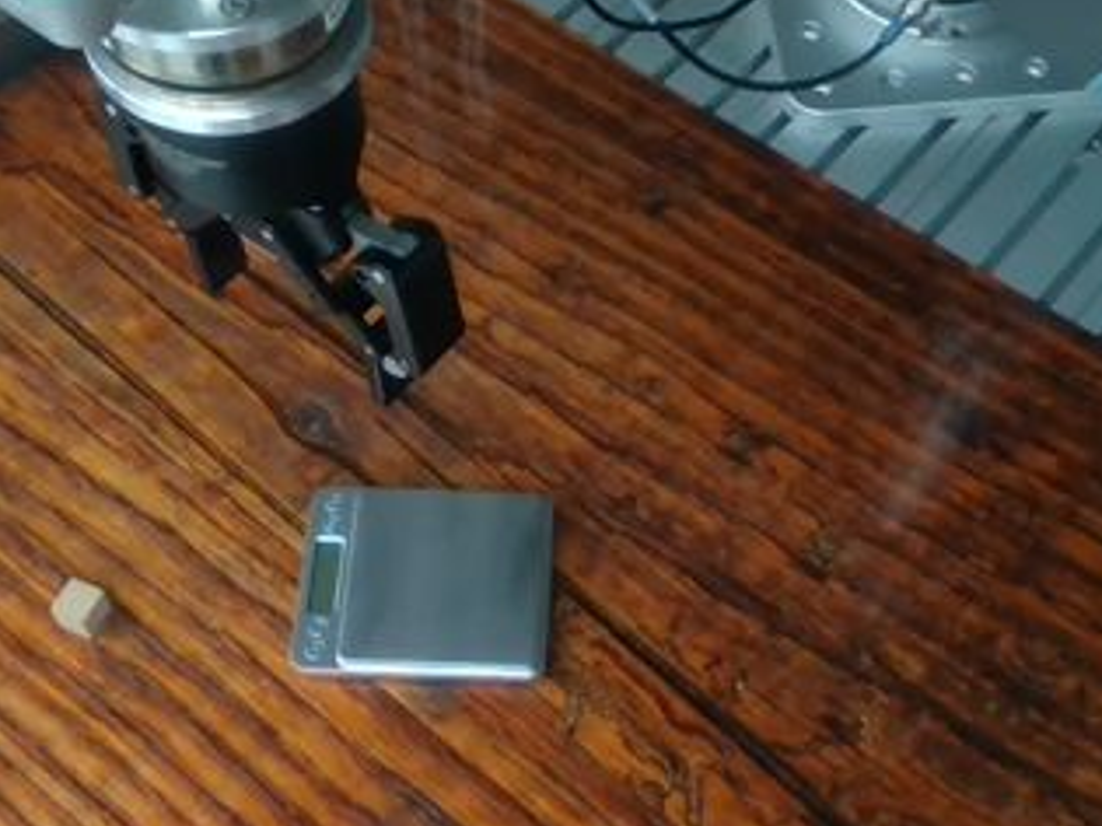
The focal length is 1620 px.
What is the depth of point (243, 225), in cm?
58.7
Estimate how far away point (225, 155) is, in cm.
50.7
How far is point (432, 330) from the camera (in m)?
0.581
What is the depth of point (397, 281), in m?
0.542
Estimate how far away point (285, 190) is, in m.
0.525
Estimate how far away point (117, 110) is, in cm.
57.9
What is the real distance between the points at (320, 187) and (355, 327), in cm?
6.7
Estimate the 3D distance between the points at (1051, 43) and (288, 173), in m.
0.553
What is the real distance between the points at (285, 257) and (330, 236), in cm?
2.4
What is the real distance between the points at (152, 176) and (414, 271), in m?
0.134
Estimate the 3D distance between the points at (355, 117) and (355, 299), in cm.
7.2
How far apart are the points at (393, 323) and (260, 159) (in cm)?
7.8
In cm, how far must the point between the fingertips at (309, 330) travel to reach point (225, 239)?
4.9
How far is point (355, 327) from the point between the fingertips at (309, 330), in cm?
6.8
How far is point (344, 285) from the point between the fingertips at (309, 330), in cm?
7.5
